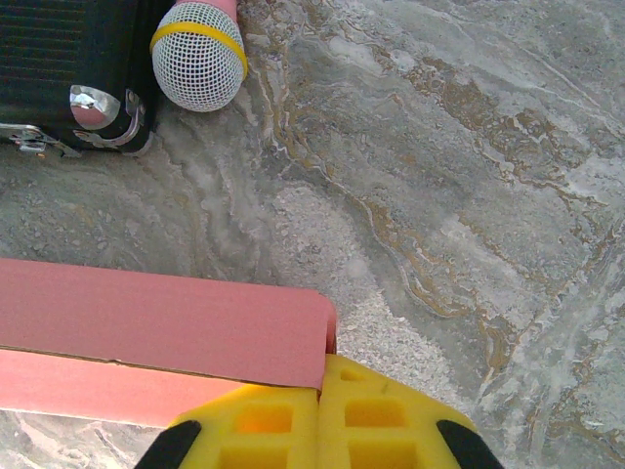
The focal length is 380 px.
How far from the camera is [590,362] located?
219 mm

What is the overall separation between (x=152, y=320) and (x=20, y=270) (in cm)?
4.0

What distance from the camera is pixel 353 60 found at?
0.24 meters

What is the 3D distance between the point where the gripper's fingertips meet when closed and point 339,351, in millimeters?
132

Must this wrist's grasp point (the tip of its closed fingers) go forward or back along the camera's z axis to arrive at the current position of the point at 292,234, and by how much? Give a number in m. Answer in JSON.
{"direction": "forward", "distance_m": 0.136}

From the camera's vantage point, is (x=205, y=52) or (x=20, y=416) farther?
(x=20, y=416)

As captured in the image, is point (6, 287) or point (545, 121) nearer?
point (6, 287)

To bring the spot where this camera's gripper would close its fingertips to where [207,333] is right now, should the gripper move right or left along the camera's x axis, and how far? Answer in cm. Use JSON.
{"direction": "left", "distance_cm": 2.6}

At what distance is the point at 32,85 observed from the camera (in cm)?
17.3

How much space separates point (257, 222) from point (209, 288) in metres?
0.13

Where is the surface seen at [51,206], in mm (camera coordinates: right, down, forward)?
(-161, -17, 232)

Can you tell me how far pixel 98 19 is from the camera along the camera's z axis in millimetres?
177

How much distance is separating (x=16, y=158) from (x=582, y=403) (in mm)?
370

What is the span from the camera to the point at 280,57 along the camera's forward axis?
24.4 centimetres

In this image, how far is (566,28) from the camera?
0.25m

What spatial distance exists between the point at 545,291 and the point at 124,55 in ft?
0.86

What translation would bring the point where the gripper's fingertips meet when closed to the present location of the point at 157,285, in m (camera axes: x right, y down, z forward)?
(-0.042, -0.022, 0.006)

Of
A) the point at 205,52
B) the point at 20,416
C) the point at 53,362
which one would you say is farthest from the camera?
the point at 20,416

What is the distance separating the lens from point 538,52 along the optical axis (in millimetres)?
244

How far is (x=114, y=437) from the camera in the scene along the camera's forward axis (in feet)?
0.71

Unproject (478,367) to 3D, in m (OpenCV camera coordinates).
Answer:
(0.095, 0.077, 0.219)

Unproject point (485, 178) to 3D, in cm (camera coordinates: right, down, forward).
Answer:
(10.6, -3.5, 23.4)

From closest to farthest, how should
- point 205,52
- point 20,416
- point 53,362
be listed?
point 53,362 → point 205,52 → point 20,416

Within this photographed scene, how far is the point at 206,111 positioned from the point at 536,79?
8.19 inches

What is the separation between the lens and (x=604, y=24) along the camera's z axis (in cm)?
24.6

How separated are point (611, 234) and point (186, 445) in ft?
0.87
